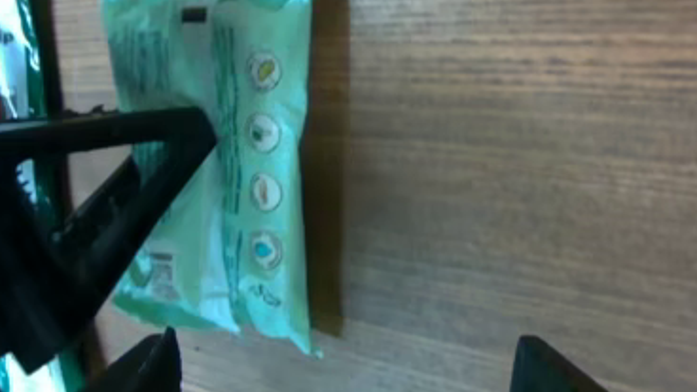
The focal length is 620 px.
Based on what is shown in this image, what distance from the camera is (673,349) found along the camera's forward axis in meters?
0.167

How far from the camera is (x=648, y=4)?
0.149 m

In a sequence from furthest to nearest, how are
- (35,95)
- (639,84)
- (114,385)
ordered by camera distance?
(35,95) → (639,84) → (114,385)

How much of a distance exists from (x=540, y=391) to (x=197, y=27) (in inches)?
5.98

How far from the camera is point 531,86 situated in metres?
0.168

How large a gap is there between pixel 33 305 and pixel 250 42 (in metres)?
0.095

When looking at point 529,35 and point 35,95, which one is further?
point 35,95

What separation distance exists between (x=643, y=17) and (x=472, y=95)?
49 millimetres

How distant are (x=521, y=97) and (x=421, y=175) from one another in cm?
3.9

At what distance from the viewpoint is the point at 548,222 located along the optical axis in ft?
0.574

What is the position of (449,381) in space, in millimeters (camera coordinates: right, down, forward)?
(33, 59, 204)

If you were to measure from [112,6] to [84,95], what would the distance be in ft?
0.220

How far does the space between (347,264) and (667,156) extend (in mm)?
105

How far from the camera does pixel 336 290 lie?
217 millimetres

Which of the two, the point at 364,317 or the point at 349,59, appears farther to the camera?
the point at 364,317

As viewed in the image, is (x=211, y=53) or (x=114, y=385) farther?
(x=211, y=53)

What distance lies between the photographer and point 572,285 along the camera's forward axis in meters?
0.176

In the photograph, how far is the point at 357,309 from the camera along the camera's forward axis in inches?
8.47

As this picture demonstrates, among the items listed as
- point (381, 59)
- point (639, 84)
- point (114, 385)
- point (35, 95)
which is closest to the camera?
point (114, 385)

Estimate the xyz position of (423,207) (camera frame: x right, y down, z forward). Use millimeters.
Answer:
(23, 3, 193)

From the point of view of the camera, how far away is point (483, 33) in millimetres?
171

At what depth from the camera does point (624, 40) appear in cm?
15.4

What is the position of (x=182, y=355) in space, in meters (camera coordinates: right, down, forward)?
(-0.070, 0.066, 0.265)
